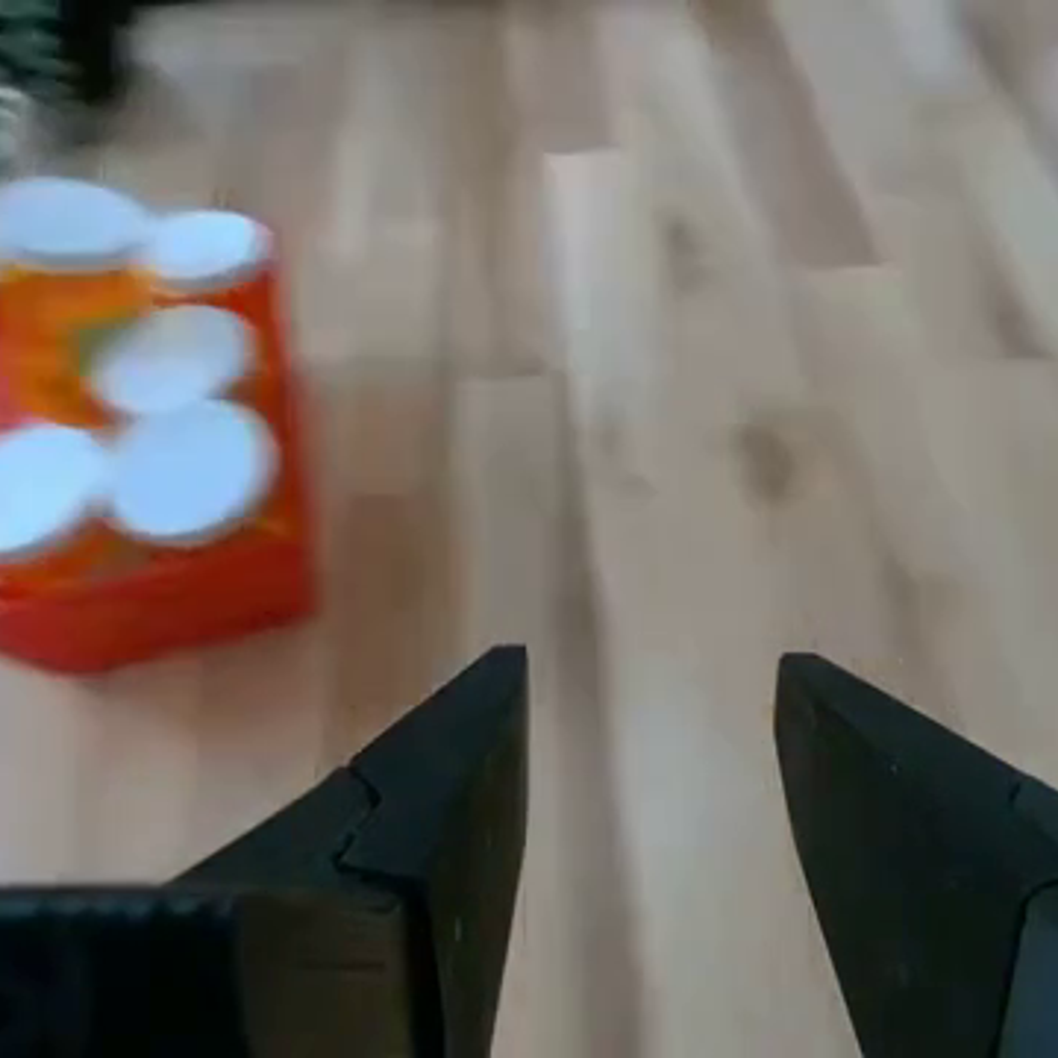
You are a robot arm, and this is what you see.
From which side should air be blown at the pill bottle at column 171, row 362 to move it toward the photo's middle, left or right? Left
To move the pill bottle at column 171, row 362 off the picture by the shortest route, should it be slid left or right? Left
